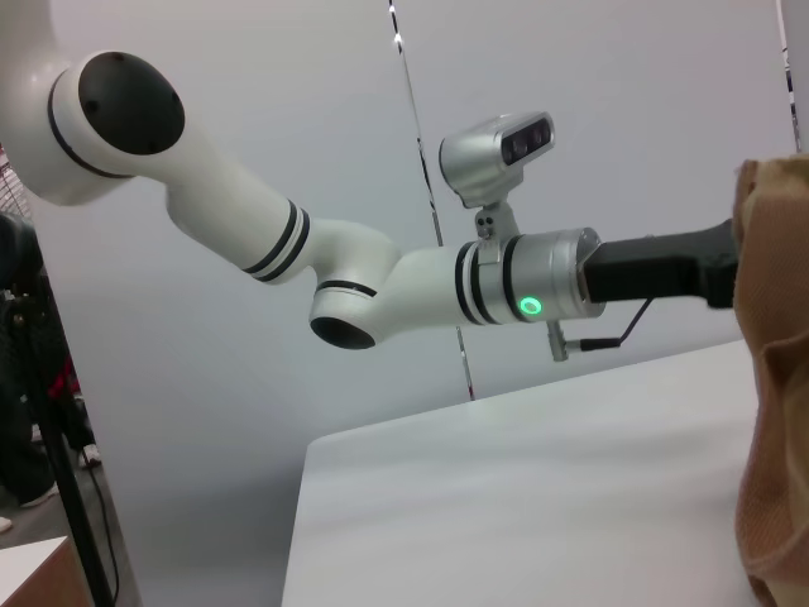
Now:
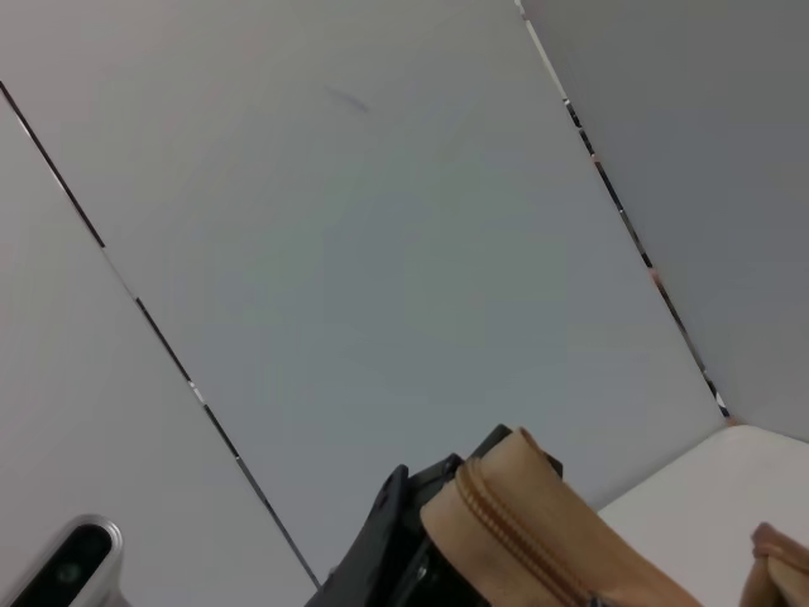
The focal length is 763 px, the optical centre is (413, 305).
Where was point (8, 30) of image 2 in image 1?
out of view
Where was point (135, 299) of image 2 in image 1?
[407, 67]
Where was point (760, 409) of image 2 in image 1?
out of view
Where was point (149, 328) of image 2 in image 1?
[409, 92]
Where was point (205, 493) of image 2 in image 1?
[405, 234]
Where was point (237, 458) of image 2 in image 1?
[435, 216]
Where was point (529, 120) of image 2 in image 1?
[747, 25]
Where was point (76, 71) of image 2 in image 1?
out of view
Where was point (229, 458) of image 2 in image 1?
[430, 214]
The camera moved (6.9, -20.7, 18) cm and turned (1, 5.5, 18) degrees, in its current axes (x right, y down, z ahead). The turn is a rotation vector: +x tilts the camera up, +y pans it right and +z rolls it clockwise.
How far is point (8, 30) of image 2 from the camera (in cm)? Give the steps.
In image 1: out of view, so can't triangulate
Depth ≈ 59.0 cm
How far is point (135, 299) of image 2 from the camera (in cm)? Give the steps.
In image 1: (407, 67)
Lens distortion: small
With the camera's turn undone = (407, 67) rotated by (-1, -5.5, -18) degrees = (263, 104)
Shift in y = 104 − 299 = -195 px
Pixels from centre = 104 − 305 = -201 px
Depth = (focal length × move down − pixels from centre × move ahead) ÷ shift = (763 × (-20.7) − (-201) × 18) ÷ (-195) = (-15794.1 − (-3618)) ÷ (-195) = -12176.1 ÷ (-195) = 62.4 cm
